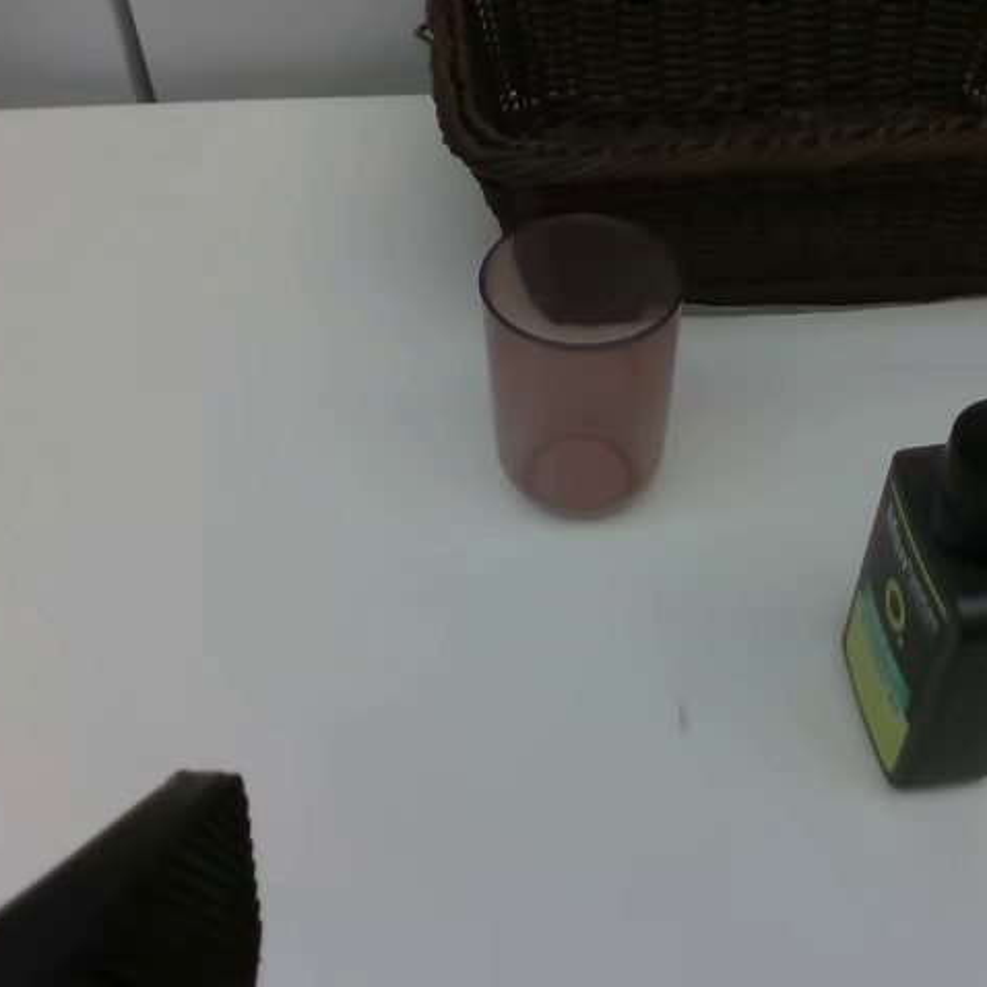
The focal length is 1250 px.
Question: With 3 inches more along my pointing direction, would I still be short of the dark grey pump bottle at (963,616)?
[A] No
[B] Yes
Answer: [B] Yes

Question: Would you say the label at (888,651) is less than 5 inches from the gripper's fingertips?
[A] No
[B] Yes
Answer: [A] No

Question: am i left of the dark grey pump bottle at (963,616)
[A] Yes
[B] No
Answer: [A] Yes

